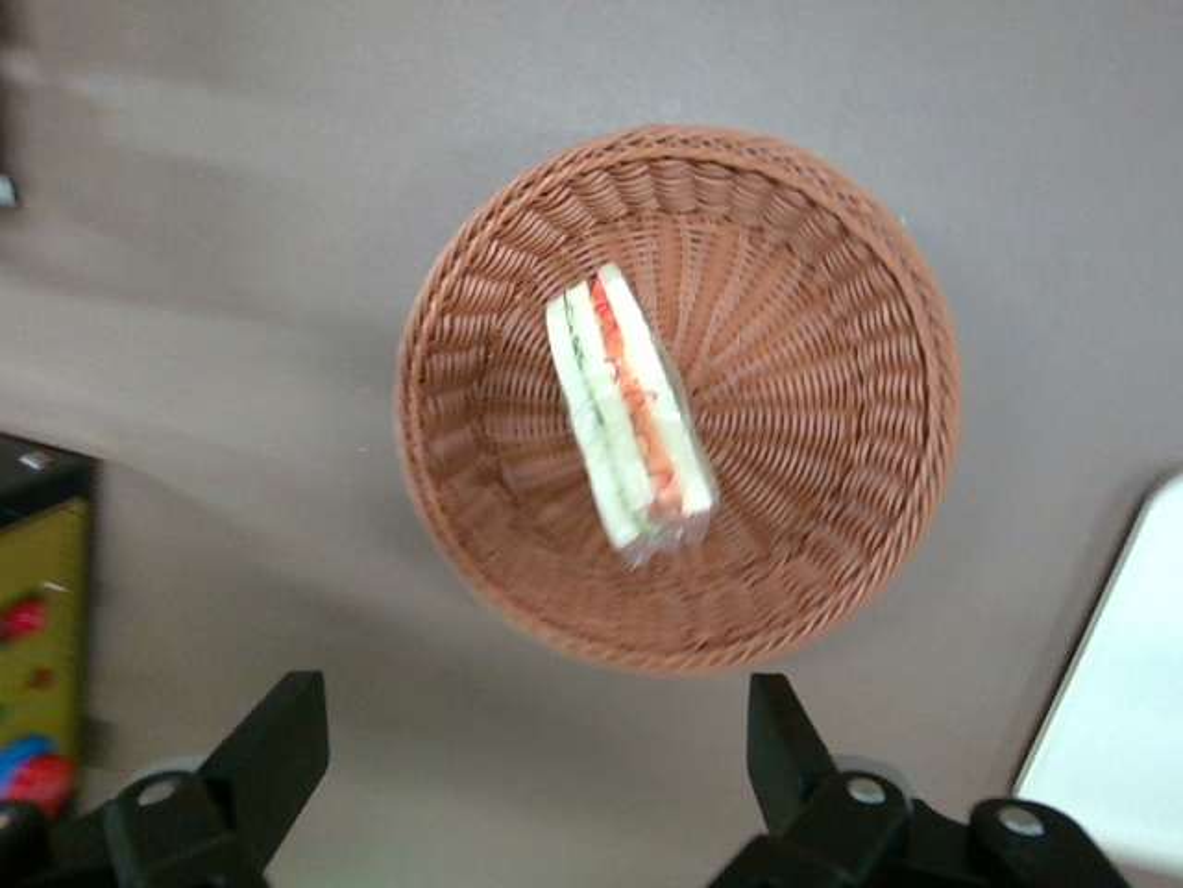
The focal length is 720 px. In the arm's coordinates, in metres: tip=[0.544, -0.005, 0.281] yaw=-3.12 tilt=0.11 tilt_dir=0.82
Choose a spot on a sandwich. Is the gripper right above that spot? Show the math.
Sandwich: at (629, 435)
Spot straight below the gripper: (595, 479)
Offset right in the image ≈ 0.014 m
Offset up in the image ≈ 0.019 m
Image right, in the arm's axes = (cos(yaw), sin(yaw)) = (cos(-3.12), sin(-3.12)) = (-1.000, -0.022)
Image up, in the arm's axes = (-sin(yaw), cos(yaw)) = (0.022, -1.000)
Move = offset right × image right + offset up × image up = 0.014 × (-1.000, -0.022) + 0.019 × (0.022, -1.000) = (-0.014, -0.019) m
Goal = tip + move = (0.544, -0.005) + (-0.014, -0.019) = (0.530, -0.024) m
Distance to move = √((-0.014)² + (-0.019)²) = 0.024 m
Lined up (within 0.02 m)? 0.024 ≥ 0.02, so no
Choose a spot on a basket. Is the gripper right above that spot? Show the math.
Basket: at (851, 278)
Spot straight below the gripper: (595, 479)
Offset right in the image ≈ 0.128 m
Offset up in the image ≈ 0.087 m
Image right, in the arm's axes = (cos(yaw), sin(yaw)) = (cos(-3.12), sin(-3.12)) = (-1.000, -0.022)
Image up, in the arm's axes = (-sin(yaw), cos(yaw)) = (0.022, -1.000)
Move = offset right × image right + offset up × image up = 0.128 × (-1.000, -0.022) + 0.087 × (0.022, -1.000) = (-0.126, -0.090) m
Goal = tip + move = (0.544, -0.005) + (-0.126, -0.090) = (0.418, -0.095) m
Distance to move = √((-0.126)² + (-0.090)²) = 0.155 m
Lined up (within 0.02 m)? 0.155 ≥ 0.02, so no
